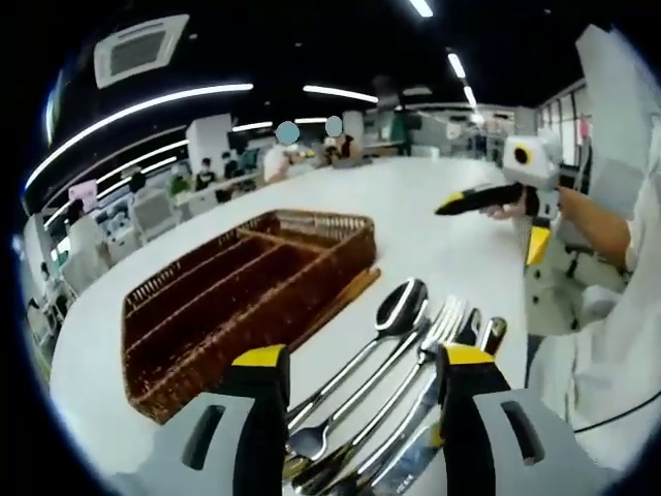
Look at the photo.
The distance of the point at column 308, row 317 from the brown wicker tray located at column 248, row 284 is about 9 cm.
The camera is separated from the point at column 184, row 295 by 24 cm.
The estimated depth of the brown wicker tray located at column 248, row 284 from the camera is 24 cm.
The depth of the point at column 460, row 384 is 7 cm.
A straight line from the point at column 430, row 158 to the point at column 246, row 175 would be 270 cm long.
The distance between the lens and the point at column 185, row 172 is 298 cm.
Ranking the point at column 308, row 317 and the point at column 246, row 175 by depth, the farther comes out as the point at column 246, row 175.
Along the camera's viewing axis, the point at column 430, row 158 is 140 cm out.
